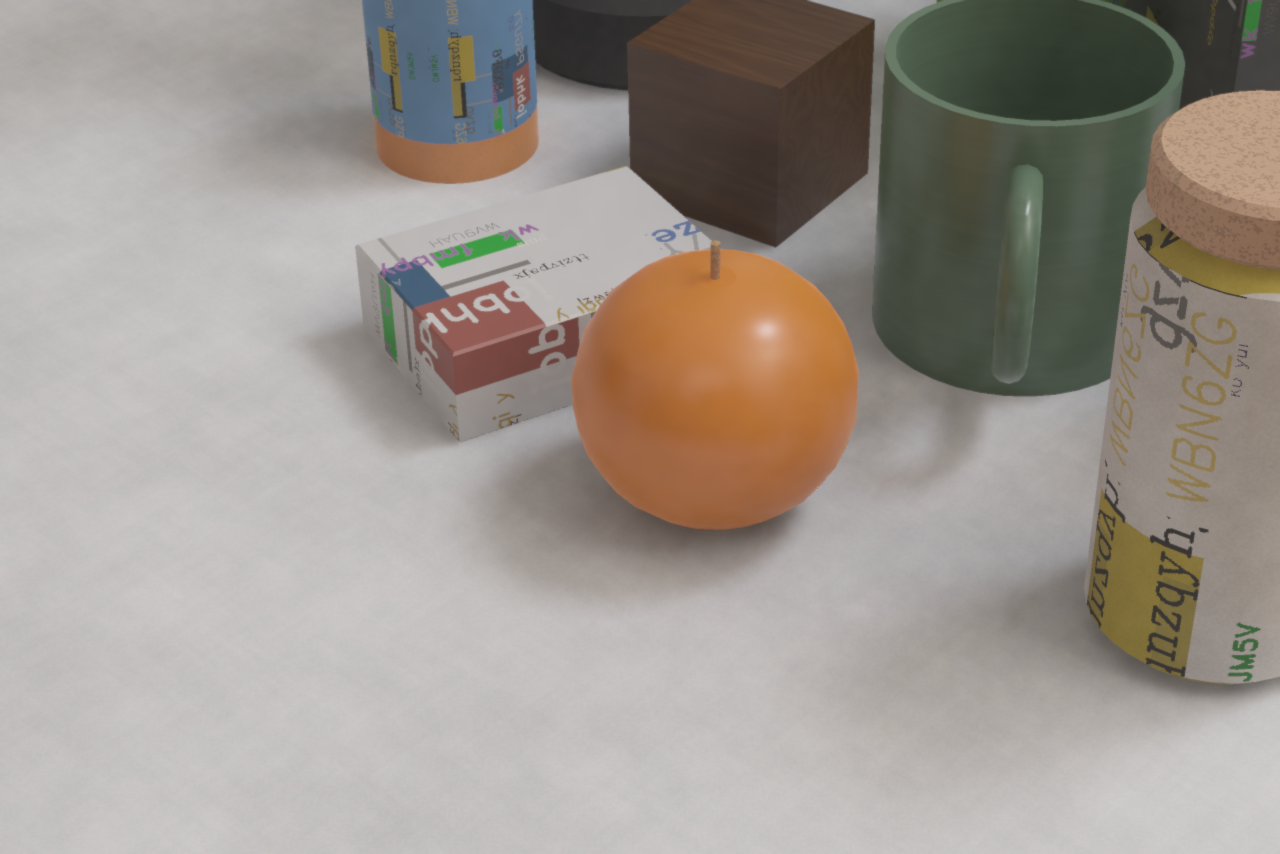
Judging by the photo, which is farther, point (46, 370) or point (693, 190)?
point (693, 190)

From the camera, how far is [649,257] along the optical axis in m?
0.661

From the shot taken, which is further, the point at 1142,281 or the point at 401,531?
the point at 401,531

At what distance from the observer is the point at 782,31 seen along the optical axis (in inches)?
28.33

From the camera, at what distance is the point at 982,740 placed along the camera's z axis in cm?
54.2

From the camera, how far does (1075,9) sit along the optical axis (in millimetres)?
666

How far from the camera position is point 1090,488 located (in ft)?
2.032

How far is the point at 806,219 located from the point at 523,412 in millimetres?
137

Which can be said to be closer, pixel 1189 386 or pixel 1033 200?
pixel 1189 386

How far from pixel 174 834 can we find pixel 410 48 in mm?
302

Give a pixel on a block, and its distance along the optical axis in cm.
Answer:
(752, 111), 70.0 cm

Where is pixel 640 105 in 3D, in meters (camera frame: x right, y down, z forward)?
(0.000, -0.102, 0.726)

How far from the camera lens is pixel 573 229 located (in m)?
0.675

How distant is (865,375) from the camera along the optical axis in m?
0.665

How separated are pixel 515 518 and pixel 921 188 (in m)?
0.145

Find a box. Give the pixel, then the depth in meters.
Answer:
[511, 293], 0.647 meters

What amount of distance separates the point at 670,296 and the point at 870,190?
193mm

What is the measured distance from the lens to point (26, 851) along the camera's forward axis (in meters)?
0.518

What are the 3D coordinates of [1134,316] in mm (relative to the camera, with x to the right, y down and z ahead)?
(111, -25, 513)
